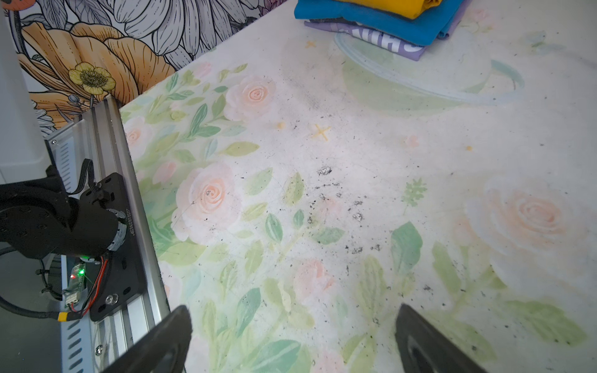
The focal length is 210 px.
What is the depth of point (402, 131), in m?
0.271
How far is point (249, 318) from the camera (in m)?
0.225
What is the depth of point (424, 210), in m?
0.229
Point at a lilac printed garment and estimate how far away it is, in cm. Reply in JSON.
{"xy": [390, 43], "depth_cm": 31.9}
